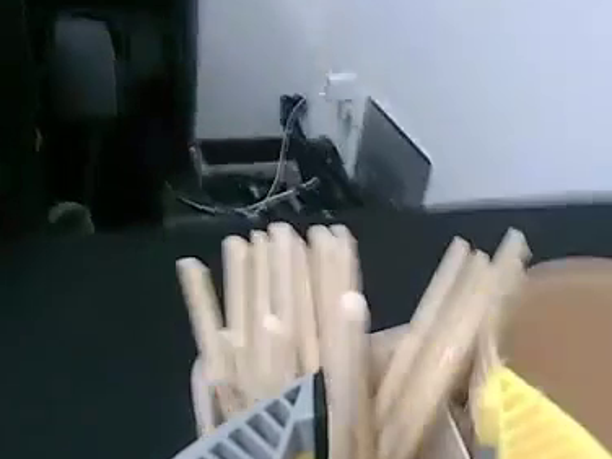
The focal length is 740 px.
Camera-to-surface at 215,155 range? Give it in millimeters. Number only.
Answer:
1787
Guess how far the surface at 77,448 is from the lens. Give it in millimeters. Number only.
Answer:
364
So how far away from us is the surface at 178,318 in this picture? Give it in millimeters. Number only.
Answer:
446
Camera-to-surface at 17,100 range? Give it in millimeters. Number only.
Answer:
673
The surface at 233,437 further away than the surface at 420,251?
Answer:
No
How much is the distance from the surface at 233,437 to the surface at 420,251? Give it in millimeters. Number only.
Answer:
430
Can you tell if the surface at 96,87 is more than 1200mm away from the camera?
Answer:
No
